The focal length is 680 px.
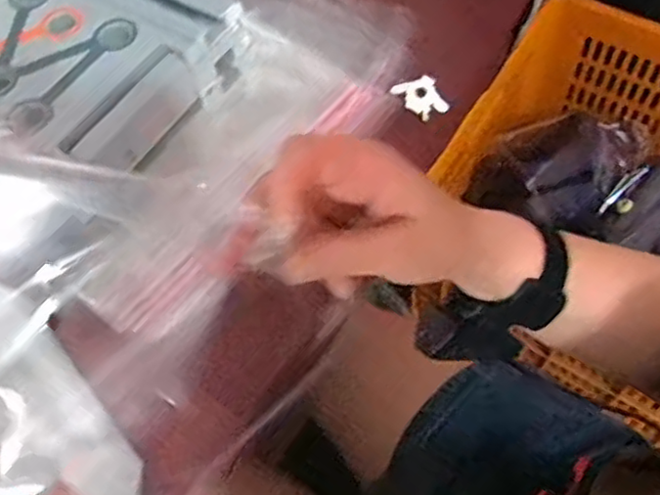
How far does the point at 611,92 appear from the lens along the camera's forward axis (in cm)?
122.5

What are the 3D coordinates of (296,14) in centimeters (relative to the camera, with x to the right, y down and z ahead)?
(-3.2, -22.4, 65.6)

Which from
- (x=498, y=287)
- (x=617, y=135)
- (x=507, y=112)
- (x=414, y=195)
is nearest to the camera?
(x=414, y=195)

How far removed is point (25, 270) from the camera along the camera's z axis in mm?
572

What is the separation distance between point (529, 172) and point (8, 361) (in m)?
0.79

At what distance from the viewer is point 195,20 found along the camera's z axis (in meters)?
0.62

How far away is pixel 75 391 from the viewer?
51.8 centimetres

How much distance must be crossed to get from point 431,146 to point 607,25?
63.8 centimetres

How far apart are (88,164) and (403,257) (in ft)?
1.13

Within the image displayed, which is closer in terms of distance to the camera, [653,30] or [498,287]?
[498,287]

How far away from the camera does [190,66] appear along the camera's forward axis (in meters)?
0.61

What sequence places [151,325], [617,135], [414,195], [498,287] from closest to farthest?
[414,195] < [498,287] < [151,325] < [617,135]

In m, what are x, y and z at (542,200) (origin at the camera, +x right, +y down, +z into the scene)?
(0.332, -0.074, 1.051)

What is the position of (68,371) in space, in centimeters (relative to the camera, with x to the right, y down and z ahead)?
(-19.9, 9.5, 52.8)

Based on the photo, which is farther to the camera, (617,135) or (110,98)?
(617,135)

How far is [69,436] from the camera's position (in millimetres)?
500

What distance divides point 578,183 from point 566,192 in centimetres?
10.2

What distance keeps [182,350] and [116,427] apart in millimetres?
71

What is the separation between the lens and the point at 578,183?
3.815 feet

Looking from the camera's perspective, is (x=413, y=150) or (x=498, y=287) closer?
(x=498, y=287)

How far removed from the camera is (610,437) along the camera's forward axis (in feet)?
1.72

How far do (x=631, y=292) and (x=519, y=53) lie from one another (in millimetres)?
902

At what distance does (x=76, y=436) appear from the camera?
0.50m
